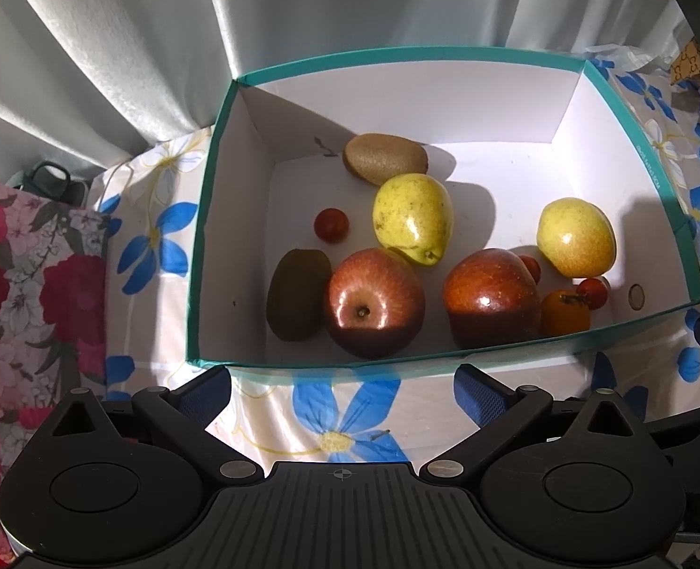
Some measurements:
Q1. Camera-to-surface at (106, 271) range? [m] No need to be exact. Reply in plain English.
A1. Around 0.30 metres.

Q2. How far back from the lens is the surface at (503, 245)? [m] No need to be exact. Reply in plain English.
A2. The surface at (503, 245) sits about 0.26 metres away.

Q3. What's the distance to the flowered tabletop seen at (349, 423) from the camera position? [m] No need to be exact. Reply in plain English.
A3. Roughly 0.23 metres.

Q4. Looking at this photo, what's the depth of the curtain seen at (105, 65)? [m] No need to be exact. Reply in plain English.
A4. 0.22 metres, roughly.

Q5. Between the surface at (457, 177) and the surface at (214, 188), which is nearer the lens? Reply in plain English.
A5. The surface at (214, 188) is nearer.

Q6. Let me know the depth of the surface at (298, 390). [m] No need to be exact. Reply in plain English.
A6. Depth: 0.25 metres.

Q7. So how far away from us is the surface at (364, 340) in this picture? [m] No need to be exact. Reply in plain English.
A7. It's 0.21 metres away.

